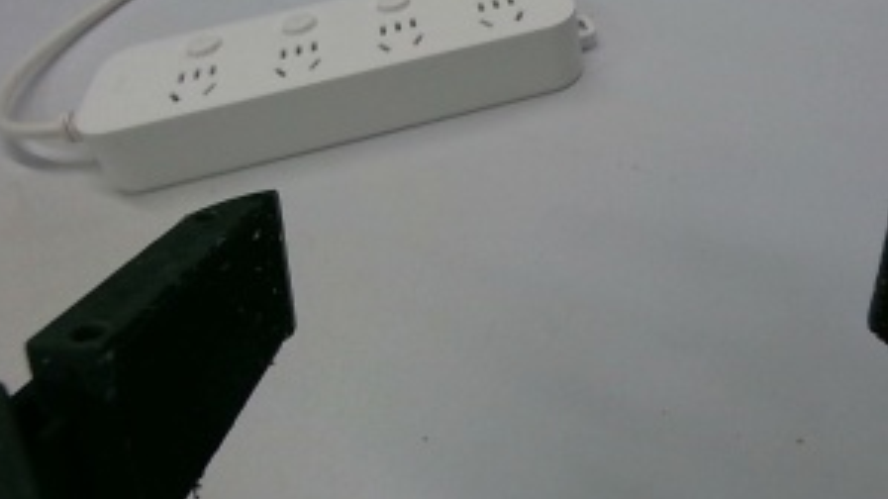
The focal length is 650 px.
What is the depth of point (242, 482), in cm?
16.6
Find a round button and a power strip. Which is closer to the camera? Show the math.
Round button: at (393, 1), depth: about 27.9 cm
Power strip: at (236, 96), depth: about 24.4 cm
Compare the depths: 24.4 < 27.9
Closer to the camera: power strip
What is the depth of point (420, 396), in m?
0.18
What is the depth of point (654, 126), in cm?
25.0
